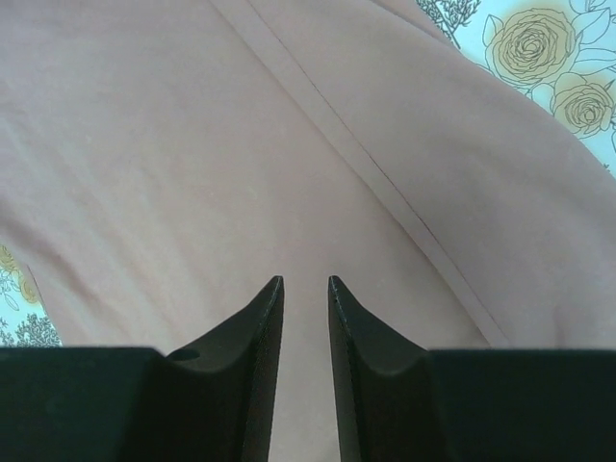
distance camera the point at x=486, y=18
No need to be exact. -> Depth: 20 centimetres.
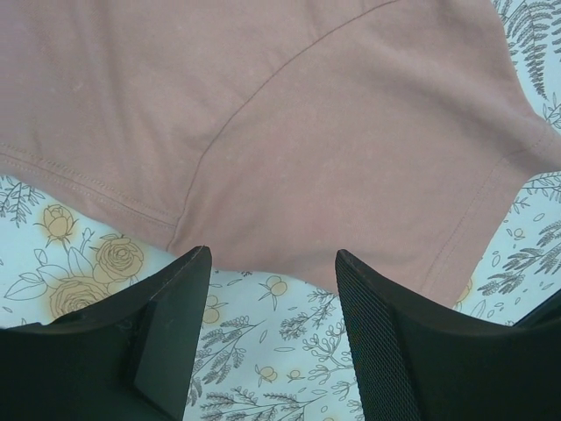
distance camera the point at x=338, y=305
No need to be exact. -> Depth: 23 centimetres.
